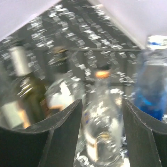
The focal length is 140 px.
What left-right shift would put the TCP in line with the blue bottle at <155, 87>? right: 8.9 centimetres
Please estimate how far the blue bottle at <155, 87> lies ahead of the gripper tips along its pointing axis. approx. 6.4 centimetres
